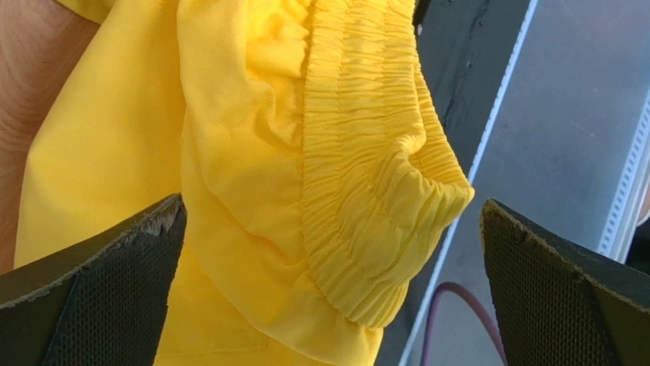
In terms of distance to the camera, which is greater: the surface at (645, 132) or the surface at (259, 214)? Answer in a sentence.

Comparing how far the surface at (645, 132) and the surface at (259, 214) are from the camera, the farther is the surface at (645, 132).

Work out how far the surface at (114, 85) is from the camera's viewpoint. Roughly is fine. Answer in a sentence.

From where the picture was taken, the surface at (114, 85) is about 20 centimetres away.

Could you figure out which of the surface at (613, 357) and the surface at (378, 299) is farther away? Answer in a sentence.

Of the pair the surface at (613, 357) and the surface at (378, 299), the one farther out is the surface at (378, 299).

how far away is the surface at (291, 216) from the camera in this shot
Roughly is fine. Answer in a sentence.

In this image, the depth of the surface at (291, 216) is roughly 18 centimetres.

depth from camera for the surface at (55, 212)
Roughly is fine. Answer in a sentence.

Relative to the camera, the surface at (55, 212) sits at a depth of 19 centimetres.

